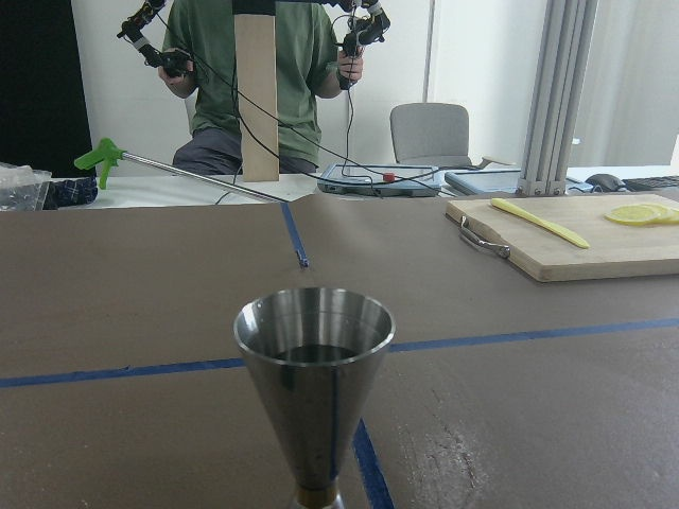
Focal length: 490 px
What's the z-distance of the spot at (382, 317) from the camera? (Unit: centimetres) Its depth is about 15.1cm.
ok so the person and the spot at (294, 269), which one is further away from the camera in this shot the person
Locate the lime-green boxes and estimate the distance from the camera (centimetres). I don't see any lime-green boxes in this image.
